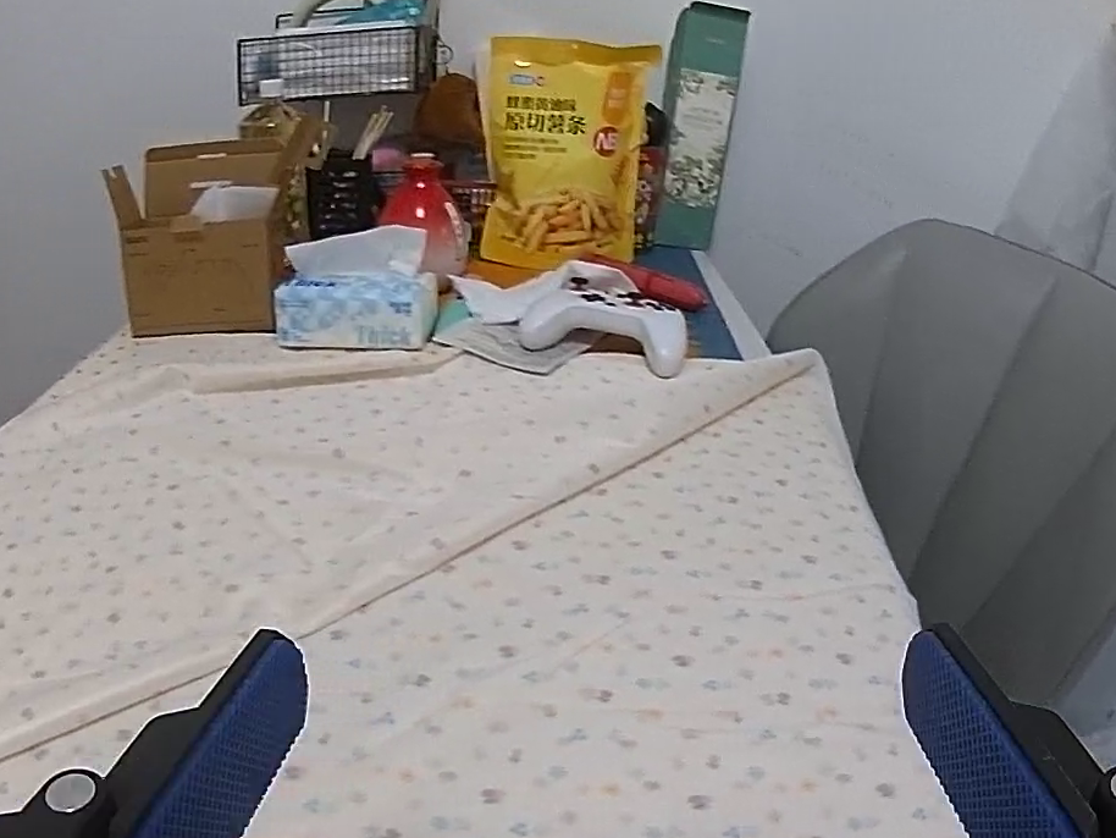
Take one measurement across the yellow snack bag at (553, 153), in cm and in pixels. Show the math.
Real size ≈ 18.0 cm
Opposite edges: (489, 149), (637, 160)
Size in pixels = √((637 − 489)² + (160 − 149)²) = 148 px
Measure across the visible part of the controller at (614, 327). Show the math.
Real size ≈ 14.9 cm
Opposite edges: (527, 309), (686, 343)
Size in pixels = √((686 − 527)² + (343 − 309)²) = 163 px
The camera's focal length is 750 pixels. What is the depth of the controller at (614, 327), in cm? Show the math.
Depth = focal length × real size / size in pixels = 750 × 14.9 / 163 = 68.6 cm
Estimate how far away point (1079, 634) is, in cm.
49.8
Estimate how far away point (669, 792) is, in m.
0.301
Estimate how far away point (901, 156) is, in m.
1.062
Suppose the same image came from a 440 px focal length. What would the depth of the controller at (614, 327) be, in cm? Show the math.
Depth = focal length × real size / size in pixels = 440 × 14.9 / 163 = 40.2 cm
